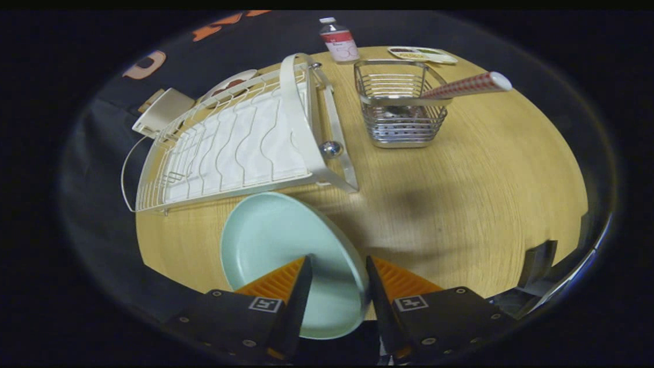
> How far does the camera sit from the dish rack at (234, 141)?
30.5 cm.
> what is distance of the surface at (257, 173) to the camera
26.8 cm.
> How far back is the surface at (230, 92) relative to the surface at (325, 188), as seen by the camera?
7.4 cm.
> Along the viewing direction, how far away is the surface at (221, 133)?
32.9 cm.
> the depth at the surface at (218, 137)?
32.8 cm.
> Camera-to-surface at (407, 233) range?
17.9 cm.
